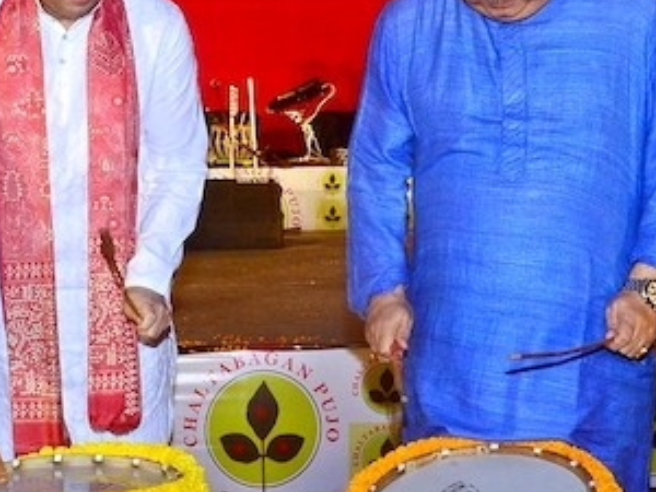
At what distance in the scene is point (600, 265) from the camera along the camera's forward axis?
84.8 inches

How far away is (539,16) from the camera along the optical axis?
2146mm

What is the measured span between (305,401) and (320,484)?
0.79ft

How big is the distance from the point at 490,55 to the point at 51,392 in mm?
973

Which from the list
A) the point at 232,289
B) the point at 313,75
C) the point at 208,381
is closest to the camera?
the point at 208,381

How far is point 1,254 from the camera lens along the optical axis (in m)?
2.36

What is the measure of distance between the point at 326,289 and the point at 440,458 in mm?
3691

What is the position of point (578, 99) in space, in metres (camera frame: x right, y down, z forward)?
(0.39, -0.23, 2.12)

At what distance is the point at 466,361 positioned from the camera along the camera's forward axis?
2.17 meters

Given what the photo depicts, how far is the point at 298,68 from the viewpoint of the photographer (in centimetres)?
1033

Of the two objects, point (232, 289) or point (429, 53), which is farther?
point (232, 289)

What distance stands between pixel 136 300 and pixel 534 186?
2.27 feet

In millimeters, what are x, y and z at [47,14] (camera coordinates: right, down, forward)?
(-482, -396, 2343)

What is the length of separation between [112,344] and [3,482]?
1.94ft

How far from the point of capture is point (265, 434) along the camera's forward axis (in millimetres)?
3711

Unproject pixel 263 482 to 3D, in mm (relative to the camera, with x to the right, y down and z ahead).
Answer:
(-179, 657, 3720)

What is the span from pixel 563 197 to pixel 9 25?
0.97m

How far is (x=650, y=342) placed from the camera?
6.98ft

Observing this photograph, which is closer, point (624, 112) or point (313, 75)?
point (624, 112)

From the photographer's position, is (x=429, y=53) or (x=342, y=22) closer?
(x=429, y=53)

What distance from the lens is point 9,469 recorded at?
189 cm

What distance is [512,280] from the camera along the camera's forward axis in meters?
2.13

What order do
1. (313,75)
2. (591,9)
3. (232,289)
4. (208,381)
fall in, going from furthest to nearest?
1. (313,75)
2. (232,289)
3. (208,381)
4. (591,9)
